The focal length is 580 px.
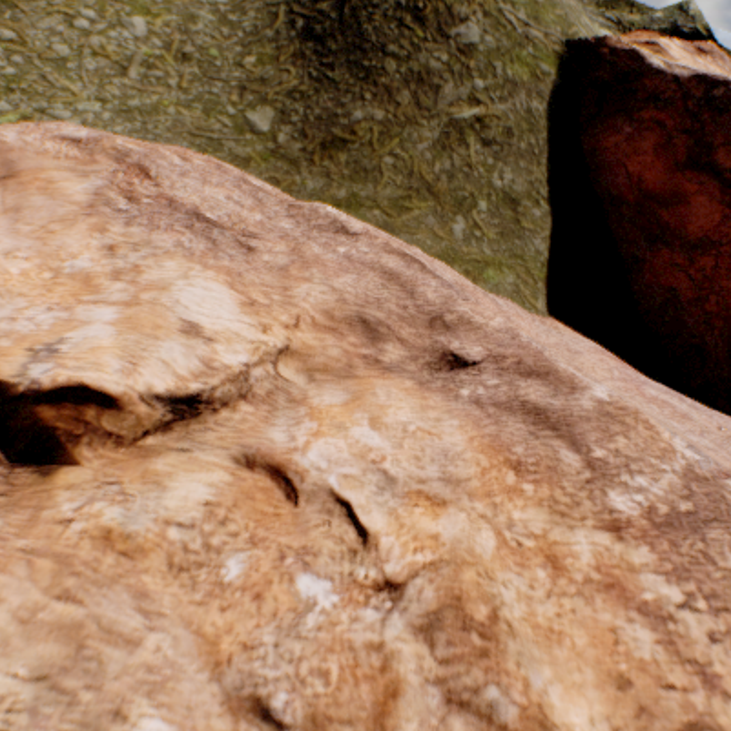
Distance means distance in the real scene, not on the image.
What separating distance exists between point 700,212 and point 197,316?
21097 millimetres

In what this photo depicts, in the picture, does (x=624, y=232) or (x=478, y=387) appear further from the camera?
(x=624, y=232)

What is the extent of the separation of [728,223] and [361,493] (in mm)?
19864

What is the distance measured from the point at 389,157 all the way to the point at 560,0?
51.6 ft

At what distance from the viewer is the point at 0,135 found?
2113 cm

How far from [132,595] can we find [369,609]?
4.43 m

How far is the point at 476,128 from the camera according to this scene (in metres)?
26.6

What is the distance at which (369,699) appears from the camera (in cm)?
1032

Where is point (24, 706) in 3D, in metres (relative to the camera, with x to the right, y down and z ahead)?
(-5.22, 5.32, 9.65)

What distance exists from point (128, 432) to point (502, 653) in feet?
30.9

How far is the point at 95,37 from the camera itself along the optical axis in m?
27.0

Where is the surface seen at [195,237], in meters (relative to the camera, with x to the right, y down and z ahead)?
(-5.10, -3.92, 18.99)

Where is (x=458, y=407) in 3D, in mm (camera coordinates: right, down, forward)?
(2592, 1151, 15614)

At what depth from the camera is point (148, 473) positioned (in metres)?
13.3

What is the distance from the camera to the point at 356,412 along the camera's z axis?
1551 centimetres

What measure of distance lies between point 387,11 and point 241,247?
16780 millimetres

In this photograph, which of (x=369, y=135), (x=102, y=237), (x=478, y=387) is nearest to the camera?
(x=478, y=387)

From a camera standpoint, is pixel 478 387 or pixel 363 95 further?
pixel 363 95

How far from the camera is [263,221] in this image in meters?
20.7

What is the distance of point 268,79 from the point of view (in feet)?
90.0

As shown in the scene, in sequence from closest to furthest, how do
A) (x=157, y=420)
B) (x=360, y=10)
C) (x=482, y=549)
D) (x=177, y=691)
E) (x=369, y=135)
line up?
(x=177, y=691) < (x=482, y=549) < (x=157, y=420) < (x=369, y=135) < (x=360, y=10)

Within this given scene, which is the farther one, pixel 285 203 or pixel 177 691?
pixel 285 203

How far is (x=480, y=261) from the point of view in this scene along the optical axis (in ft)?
79.3
